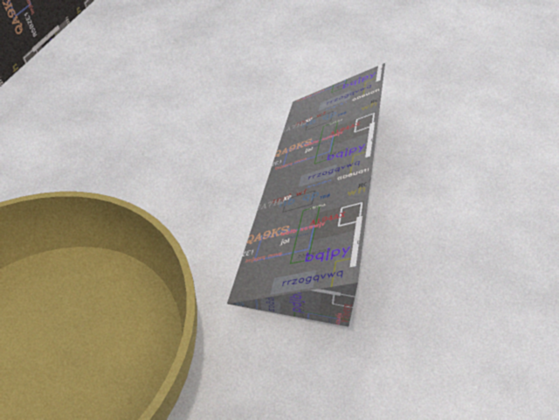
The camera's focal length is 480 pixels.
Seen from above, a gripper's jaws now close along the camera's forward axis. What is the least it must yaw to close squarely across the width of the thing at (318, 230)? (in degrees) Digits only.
78
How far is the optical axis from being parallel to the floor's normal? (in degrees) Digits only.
41
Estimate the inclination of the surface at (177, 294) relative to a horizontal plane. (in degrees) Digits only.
68
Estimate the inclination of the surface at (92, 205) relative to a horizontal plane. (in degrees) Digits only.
87
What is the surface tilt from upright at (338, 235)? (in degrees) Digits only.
57
